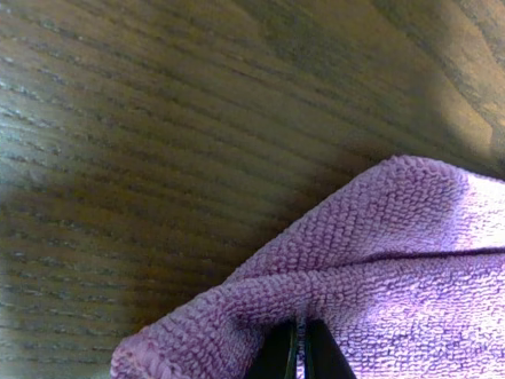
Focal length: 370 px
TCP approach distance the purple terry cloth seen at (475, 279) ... 1.5 centimetres
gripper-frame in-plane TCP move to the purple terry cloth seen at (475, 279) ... 5.2 centimetres right and 0.7 centimetres up
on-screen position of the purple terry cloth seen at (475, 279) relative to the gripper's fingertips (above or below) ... above
